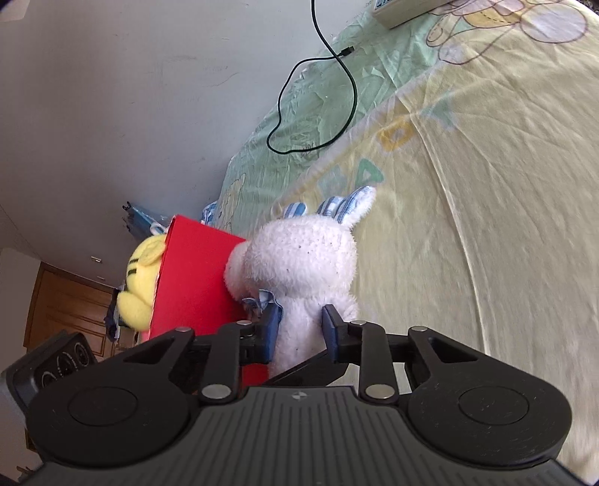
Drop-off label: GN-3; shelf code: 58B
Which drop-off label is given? GN-3
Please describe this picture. A black gripper is at a fluffy white toy with striped blue ears on a patterned sheet, with a red box and a yellow plush toy beside it and a black cable further back.
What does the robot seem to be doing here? It seems to be picking up or placing a soft toy next to a red box.
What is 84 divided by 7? 12
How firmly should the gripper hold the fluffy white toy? Gently, since it is soft
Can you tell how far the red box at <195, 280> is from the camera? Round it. Approx. 0.26 meters.
